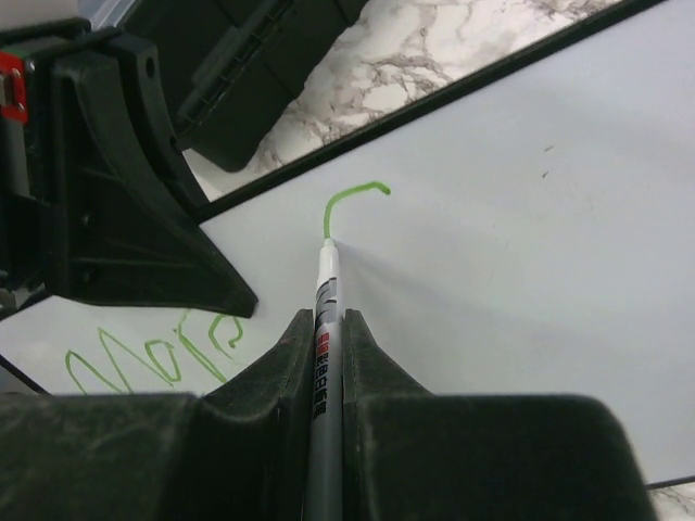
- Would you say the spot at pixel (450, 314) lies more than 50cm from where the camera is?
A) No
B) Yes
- A
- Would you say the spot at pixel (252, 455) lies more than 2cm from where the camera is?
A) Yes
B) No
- A
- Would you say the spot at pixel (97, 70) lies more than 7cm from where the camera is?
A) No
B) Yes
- B
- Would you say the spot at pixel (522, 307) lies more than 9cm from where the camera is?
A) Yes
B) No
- A
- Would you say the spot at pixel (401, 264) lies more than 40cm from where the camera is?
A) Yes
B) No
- B
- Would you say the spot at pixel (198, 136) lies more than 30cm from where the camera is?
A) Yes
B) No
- A
